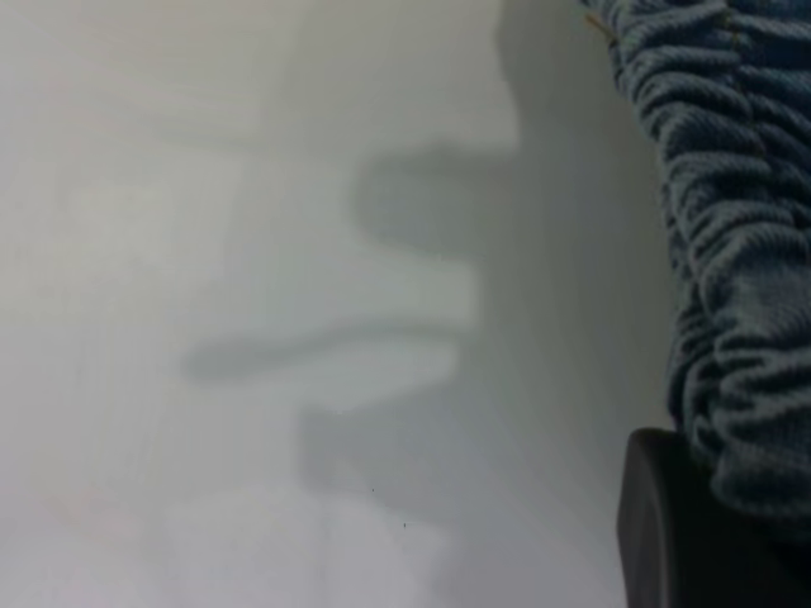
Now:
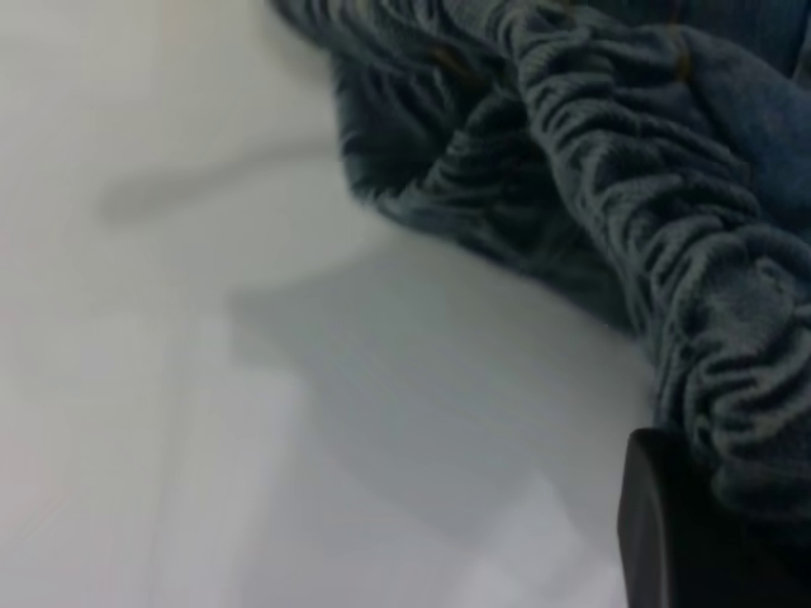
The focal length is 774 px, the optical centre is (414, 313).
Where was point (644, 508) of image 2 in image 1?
on the gripper
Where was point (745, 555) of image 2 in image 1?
on the gripper
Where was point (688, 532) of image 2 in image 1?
on the gripper
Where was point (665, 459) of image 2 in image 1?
on the gripper
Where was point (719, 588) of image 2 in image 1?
on the gripper
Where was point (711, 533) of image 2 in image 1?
on the gripper
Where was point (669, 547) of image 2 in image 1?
on the gripper
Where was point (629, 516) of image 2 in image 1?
on the gripper
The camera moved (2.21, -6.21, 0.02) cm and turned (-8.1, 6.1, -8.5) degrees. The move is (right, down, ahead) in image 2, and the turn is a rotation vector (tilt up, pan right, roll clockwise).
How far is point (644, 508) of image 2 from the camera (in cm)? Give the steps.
Same point in image 1: it moves with the camera, so can't triangulate
Depth by eye ≈ 11.6 cm
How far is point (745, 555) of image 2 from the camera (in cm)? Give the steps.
Same point in image 1: it moves with the camera, so can't triangulate
Depth by eye ≈ 9.2 cm
